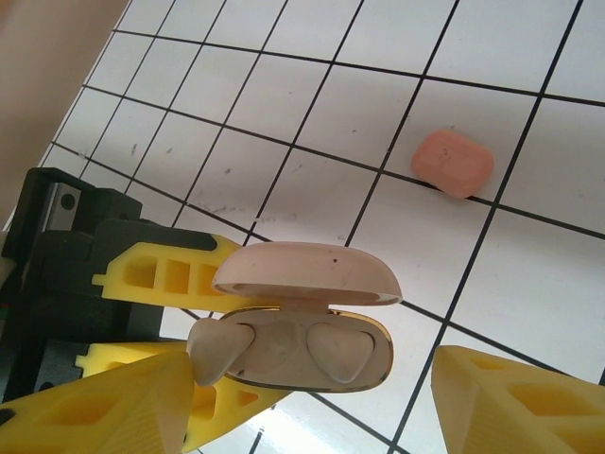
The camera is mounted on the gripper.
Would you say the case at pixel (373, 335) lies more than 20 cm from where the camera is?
nope
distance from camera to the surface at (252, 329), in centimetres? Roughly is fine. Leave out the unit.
11
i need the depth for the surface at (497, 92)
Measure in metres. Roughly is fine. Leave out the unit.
0.32
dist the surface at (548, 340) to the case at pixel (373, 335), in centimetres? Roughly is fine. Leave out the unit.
22
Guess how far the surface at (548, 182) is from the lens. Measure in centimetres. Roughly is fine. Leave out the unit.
28
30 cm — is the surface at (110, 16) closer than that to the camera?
nope
